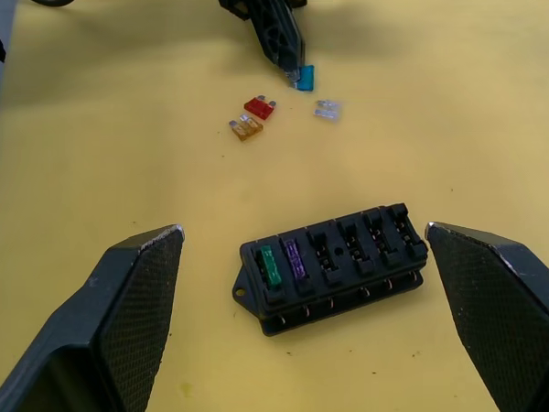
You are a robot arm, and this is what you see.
Prompt: Estimate the extra distance from the camera to point (x=263, y=192) compared with point (x=367, y=263). In centimeters, please. Roughly is fine.
Response: 5

Prompt: Tell me: point (x=186, y=210) or point (x=237, y=87), which is nearer the camera?
Response: point (x=186, y=210)

Prompt: For this image, determine the depth of point (x=344, y=360). In centimeters, please. Roughly is fine.
Response: 18

Prompt: What is the distance between point (x=237, y=87) and point (x=292, y=85), measured point to point, in centimeters? Roughly is fine.
Response: 4

Prompt: What's the range from the camera to point (x=292, y=85), in centimeters? Roughly is fine.
Response: 27

Prompt: what is distance between point (x=186, y=210) and point (x=344, y=360)
In centimeters, please. Roughly is fine.
Response: 12

Prompt: Depth to point (x=310, y=79), please. In centimeters, please. Roughly is fine.
Response: 26

